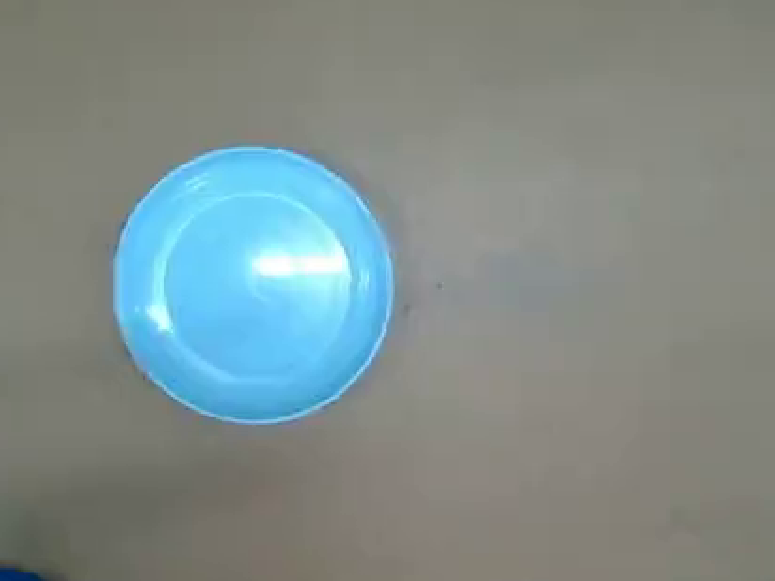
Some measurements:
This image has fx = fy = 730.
<question>Measure the width of the plate from the image. (in millimeters) A rough figure will do. Leave out the unit.</question>
<answer>200</answer>
